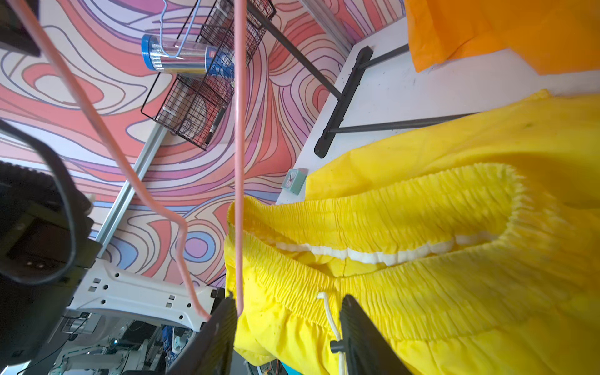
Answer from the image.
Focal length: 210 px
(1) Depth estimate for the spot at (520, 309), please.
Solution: 101 mm.
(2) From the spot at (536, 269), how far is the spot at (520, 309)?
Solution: 21 mm
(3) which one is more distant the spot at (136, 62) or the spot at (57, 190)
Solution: It would be the spot at (136, 62).
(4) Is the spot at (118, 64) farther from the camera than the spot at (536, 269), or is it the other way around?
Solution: The spot at (118, 64), by depth.
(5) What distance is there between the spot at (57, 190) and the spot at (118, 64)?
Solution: Straight line: 536 mm.
